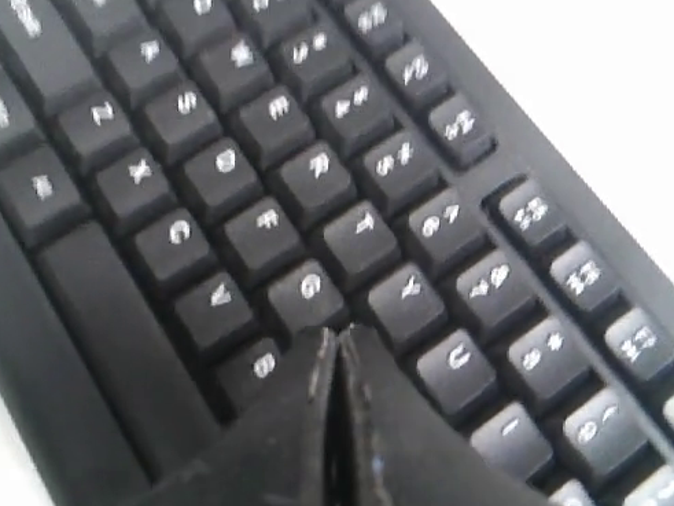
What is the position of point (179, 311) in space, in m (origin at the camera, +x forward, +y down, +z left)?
(0.159, 0.014, 0.037)

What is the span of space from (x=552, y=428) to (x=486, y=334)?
25 mm

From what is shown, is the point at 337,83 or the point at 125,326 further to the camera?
the point at 337,83

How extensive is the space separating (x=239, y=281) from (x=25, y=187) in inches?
2.29

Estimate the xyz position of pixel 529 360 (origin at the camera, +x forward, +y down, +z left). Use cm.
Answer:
(15.8, 2.5, -4.4)

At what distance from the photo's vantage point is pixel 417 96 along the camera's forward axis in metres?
0.17

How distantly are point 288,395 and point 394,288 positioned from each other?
0.247 ft

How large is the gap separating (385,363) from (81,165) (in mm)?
107

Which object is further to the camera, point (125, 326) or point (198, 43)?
point (198, 43)

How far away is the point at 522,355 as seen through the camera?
0.16 meters

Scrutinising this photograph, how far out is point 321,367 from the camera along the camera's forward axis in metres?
0.10

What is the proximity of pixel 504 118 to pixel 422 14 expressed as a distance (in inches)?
1.49

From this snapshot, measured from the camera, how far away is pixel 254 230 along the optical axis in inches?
6.48

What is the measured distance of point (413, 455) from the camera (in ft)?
0.24

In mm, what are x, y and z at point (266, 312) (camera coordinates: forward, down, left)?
(160, 14, 17)

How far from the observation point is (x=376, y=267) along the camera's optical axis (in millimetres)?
164

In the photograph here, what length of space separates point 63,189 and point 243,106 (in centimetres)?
4.9

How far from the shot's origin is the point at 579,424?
0.15m

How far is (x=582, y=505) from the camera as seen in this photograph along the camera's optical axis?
0.15 m

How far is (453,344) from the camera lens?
6.23 inches
